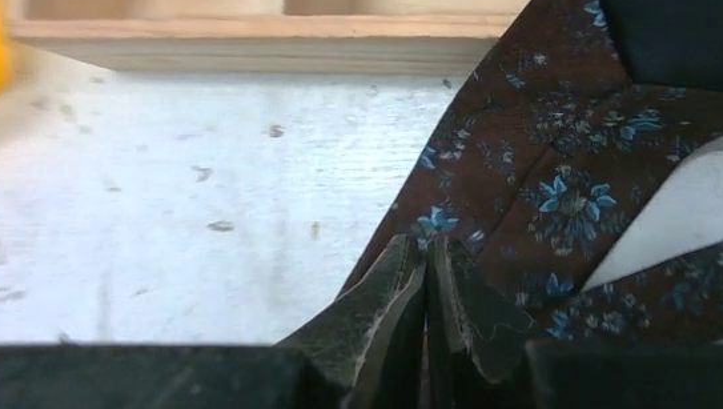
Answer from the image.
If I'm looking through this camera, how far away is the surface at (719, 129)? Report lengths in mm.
Approx. 164 mm.
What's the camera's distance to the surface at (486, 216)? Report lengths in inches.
Approx. 7.6 in.
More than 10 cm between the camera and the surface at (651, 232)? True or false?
True.
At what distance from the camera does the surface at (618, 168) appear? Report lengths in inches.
Approx. 6.9 in.
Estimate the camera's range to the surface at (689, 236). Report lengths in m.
Approx. 0.176 m.
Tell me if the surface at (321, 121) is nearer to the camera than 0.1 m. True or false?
False.
